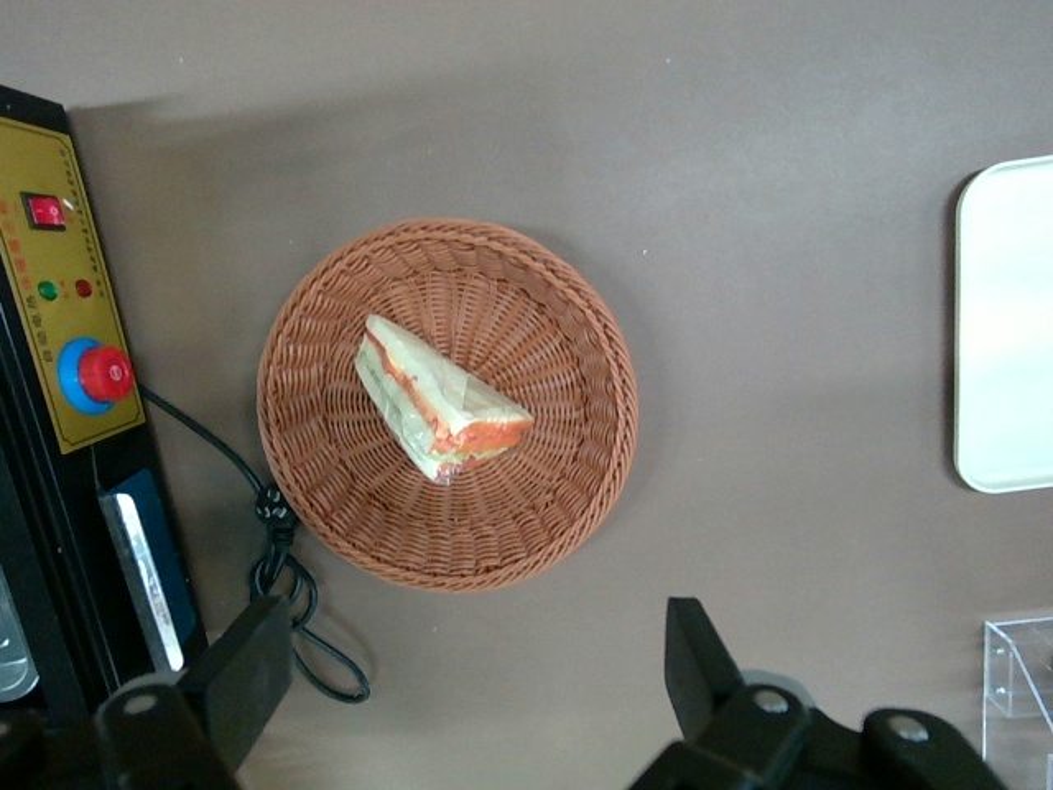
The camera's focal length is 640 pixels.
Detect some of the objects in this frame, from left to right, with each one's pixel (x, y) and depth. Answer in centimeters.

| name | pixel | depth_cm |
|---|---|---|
| black yellow control box | [51, 252] | 45.3 |
| wrapped sandwich | [445, 418] | 41.9 |
| brown wicker basket | [497, 302] | 50.7 |
| white tray | [1004, 329] | 51.0 |

